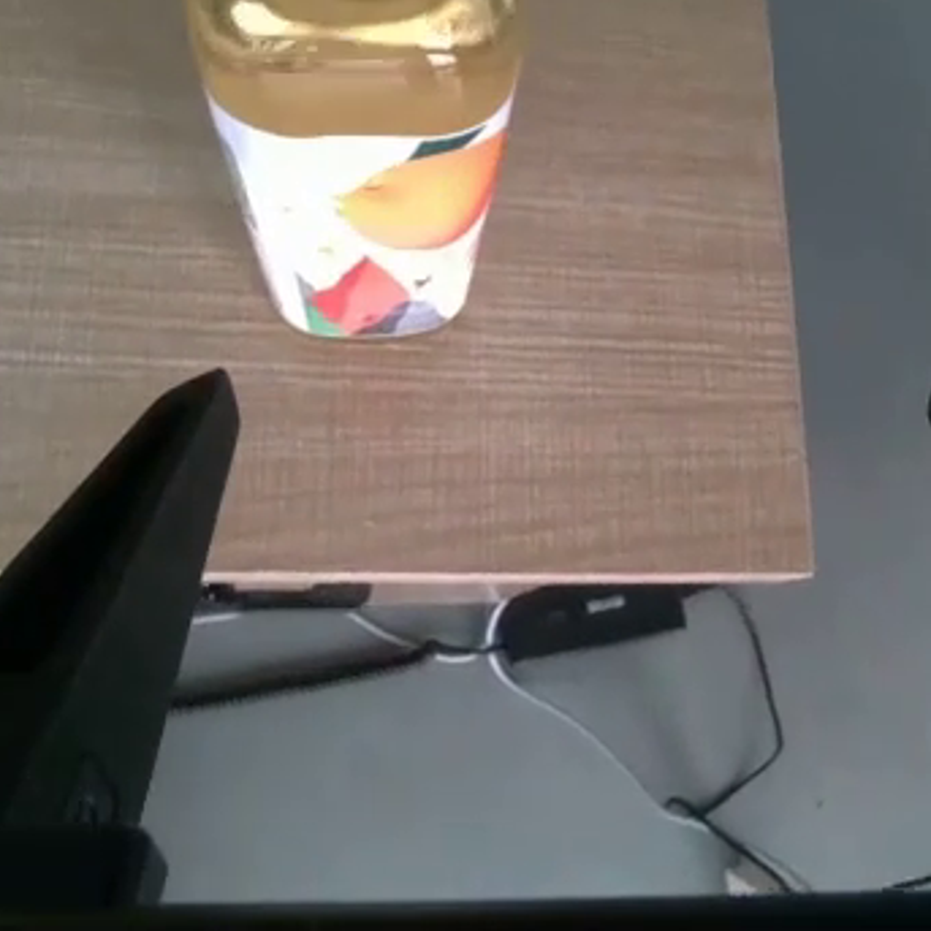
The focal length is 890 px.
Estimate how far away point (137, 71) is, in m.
0.296
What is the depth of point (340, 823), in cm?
92.3
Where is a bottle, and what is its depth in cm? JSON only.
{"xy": [359, 47], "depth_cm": 15.2}
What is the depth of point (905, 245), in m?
1.115
